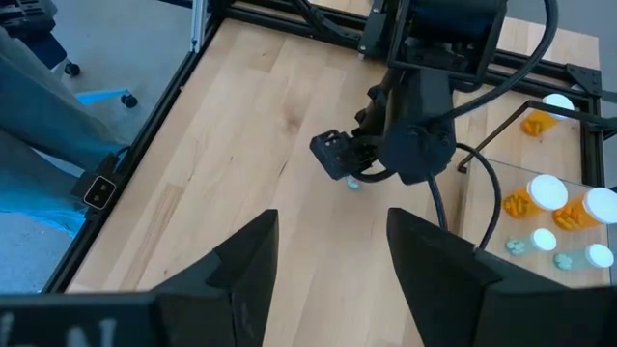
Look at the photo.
**Tell me how far into the scene the spot at pixel (x=467, y=189) sits, measured from the camera. Report lengths in metres.**
Approximately 0.462m.

**What's the range from the camera to the spot at pixel (x=436, y=179) in metres?**
0.516m, roughly.

**is the spot at pixel (x=41, y=267) behind the spot at pixel (x=406, y=317) depth-wise
Answer yes or no.**
Yes

**which is nearer, the spot at pixel (x=329, y=111) or the spot at pixel (x=87, y=14)**
The spot at pixel (x=329, y=111), by the look of it.

**What's the camera's distance to the spot at pixel (x=196, y=244) in metres?**
About 0.470m from the camera.

**How far would I have to move to get from the spot at pixel (x=329, y=111) to the spot at pixel (x=87, y=14) in a straight line in metres?**
Approximately 1.881m.

**how far between the spot at pixel (x=41, y=267) and the spot at pixel (x=196, y=244)
Report lengths in metres.**
Looks like 1.179m.

